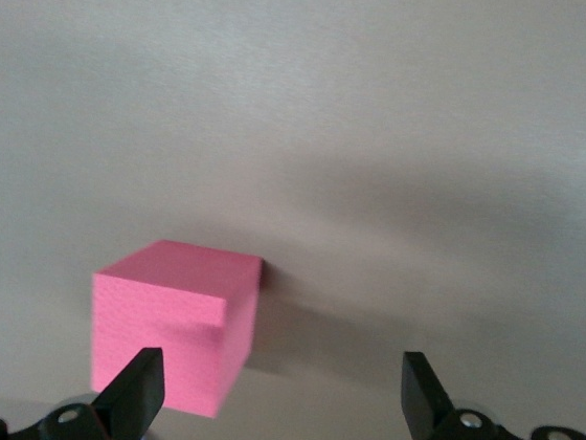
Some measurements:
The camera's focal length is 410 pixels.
**Question:** How long would a straight line from the surface at (80,336) to the surface at (310,242) be? Roughly is fine. Reply in plain English.
**Answer:** Roughly 6 inches in a straight line.

**Question:** Depth estimate for the surface at (190,60), please. Roughly is fine. Reply in plain English.
**Answer:** 8 inches.

**Question:** What distance is the surface at (80,336) from the camera at? Roughly is fine. Reply in plain English.
**Answer:** The camera is 10 inches from the surface at (80,336).

**Question:** How far from the camera would you say the surface at (271,339) is? Roughly is fine. Reply in plain English.
**Answer:** That's 9 inches.

